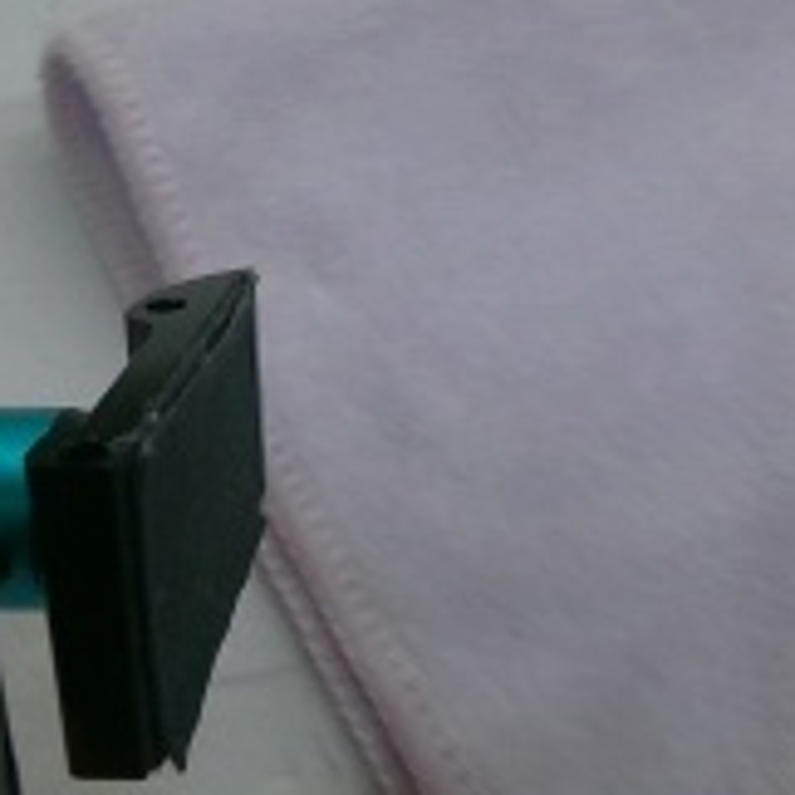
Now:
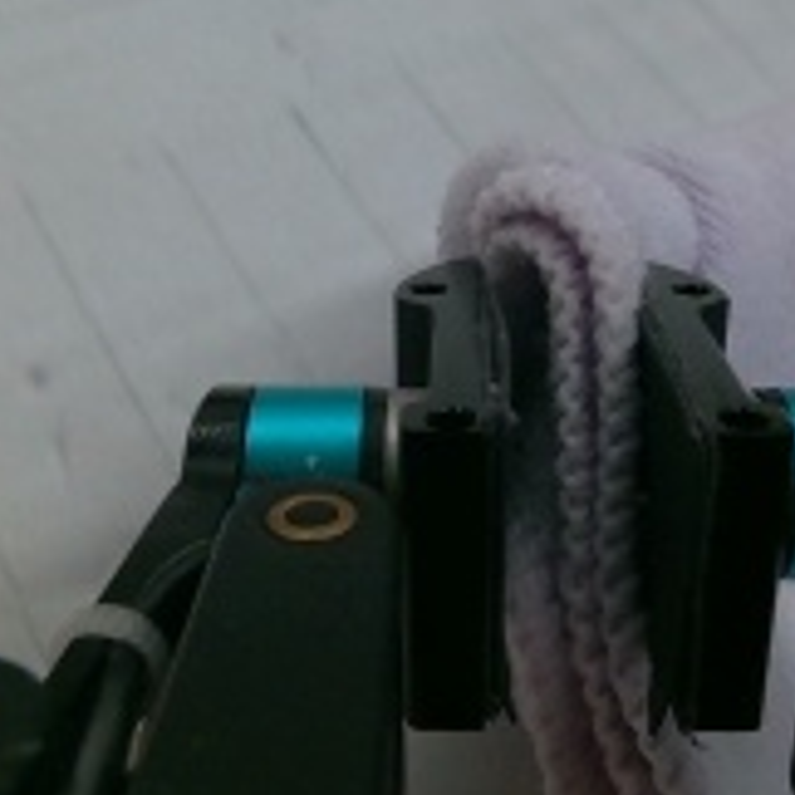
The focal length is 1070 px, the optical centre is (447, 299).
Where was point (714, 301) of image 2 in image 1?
on the gripper
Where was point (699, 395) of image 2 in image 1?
on the gripper
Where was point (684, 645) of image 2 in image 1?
on the gripper
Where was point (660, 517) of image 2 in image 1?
on the gripper
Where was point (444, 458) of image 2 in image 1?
on the gripper
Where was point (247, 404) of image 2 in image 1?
on the gripper
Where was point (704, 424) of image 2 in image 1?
on the gripper
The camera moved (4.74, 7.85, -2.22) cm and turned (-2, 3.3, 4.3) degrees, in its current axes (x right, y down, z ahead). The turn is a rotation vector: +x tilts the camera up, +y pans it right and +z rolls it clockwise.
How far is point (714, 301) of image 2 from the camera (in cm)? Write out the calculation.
Match in image 1: it moves with the camera, so can't triangulate
Depth by eye ≈ 9.7 cm
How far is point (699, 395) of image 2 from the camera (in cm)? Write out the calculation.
Match in image 1: it moves with the camera, so can't triangulate
Depth by eye ≈ 8.1 cm
